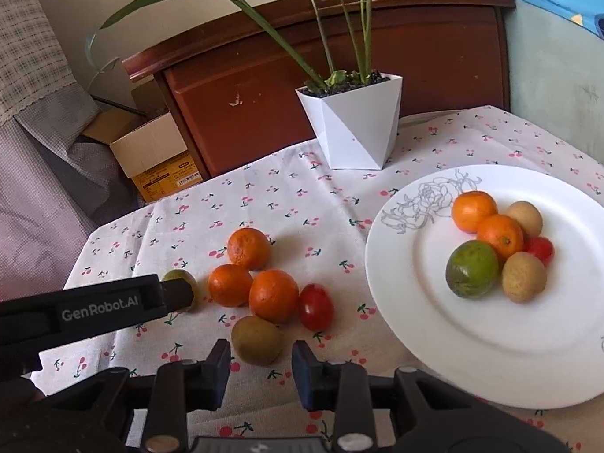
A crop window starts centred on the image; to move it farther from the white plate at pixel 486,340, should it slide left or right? Left.
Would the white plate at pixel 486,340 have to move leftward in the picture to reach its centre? Yes.
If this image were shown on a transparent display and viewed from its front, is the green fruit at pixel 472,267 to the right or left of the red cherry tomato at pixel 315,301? Right.
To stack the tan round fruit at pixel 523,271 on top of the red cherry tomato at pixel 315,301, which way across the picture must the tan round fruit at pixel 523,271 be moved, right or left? Left.
